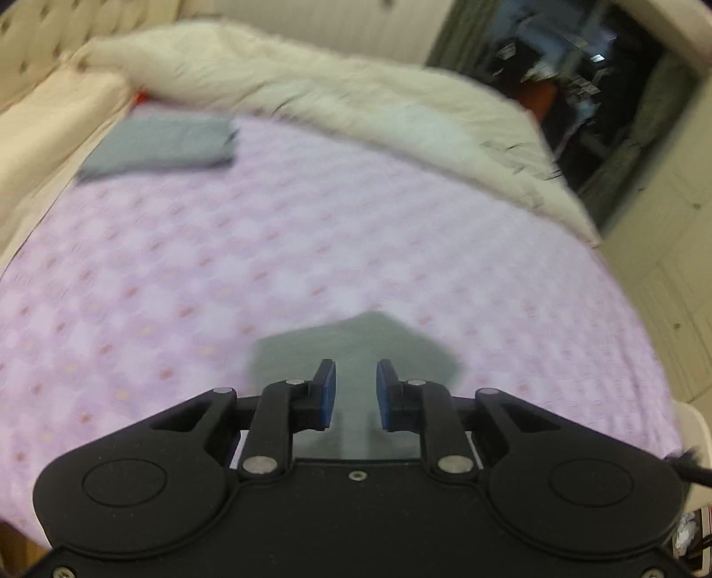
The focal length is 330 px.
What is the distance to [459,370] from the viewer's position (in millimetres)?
441

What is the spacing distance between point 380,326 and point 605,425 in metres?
0.465

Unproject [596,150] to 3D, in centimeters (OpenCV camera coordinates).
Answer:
(210.5, -128.6, 219.1)

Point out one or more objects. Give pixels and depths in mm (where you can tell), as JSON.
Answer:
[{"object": "folded grey garment", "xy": [160, 147], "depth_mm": 540}, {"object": "rumpled cream duvet", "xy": [356, 102], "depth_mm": 894}, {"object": "pants", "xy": [356, 347], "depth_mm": 408}, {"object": "cream pillow", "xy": [49, 129]}]

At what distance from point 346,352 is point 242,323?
0.422 feet

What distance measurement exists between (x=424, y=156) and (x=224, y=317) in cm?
71.6

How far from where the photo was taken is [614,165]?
210.0 cm

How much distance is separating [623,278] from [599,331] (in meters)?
1.752

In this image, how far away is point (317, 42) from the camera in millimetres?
1714

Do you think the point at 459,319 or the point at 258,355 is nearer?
the point at 258,355

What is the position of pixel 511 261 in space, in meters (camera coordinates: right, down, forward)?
(0.334, -0.075, 0.681)

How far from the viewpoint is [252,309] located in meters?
0.404

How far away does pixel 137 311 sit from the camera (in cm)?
34.5

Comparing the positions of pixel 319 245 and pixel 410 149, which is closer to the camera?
pixel 319 245

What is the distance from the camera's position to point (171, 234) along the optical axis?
17.22 inches

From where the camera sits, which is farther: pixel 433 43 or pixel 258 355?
pixel 433 43

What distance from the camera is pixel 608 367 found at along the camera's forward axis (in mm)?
562

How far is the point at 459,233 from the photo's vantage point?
68.0 cm
